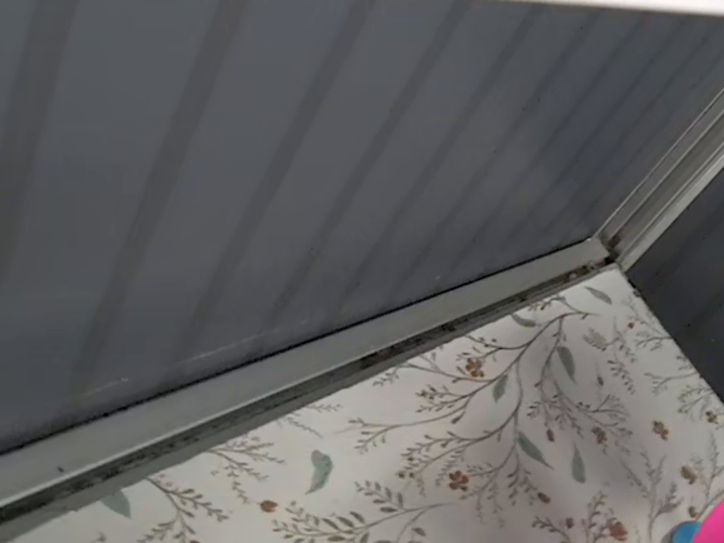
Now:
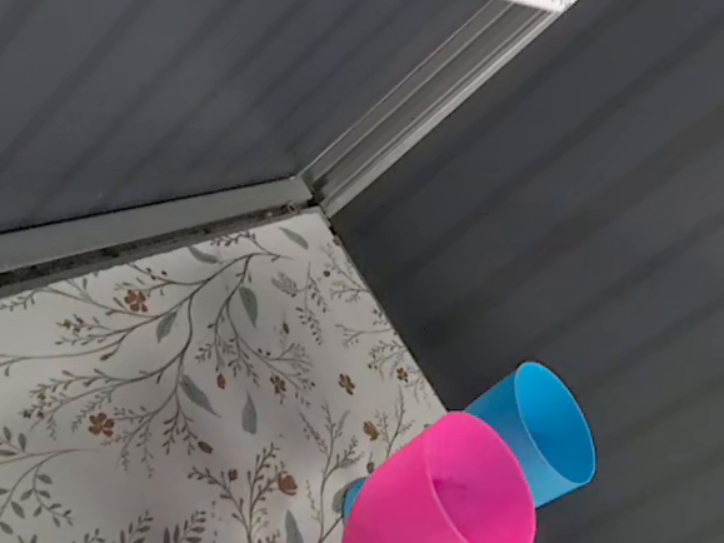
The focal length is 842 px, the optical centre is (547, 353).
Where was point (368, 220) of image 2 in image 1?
[661, 270]
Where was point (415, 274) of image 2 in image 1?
[714, 316]
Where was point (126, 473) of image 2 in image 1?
[482, 524]
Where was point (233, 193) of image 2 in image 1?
[540, 261]
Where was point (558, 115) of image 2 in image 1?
out of view
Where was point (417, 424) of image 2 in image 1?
out of view
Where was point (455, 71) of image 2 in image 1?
out of view
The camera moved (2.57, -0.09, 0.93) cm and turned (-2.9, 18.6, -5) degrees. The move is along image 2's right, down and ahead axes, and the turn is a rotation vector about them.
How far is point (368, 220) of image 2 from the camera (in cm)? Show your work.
In image 1: (661, 270)
Lens distortion: small, but non-square pixels can throw off triangulation
Depth by eye ≈ 82.4 cm
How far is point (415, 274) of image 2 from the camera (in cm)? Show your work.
In image 1: (714, 316)
Lens distortion: small
Without the rotation = (714, 316) rotated by (2.9, -18.6, 5) degrees = (443, 276)
Shift in x = 443 - 415 = 28 px
Pixels from centre = 443 - 547 = -104 px
Depth = (focal length * move right - pixels from centre * move ahead) / shift = (842 * 2.57 - (-104) * 0.93) / 28 = (2163.94 - (-96.72)) / 28 = 2260.66 / 28 = 80.7 cm
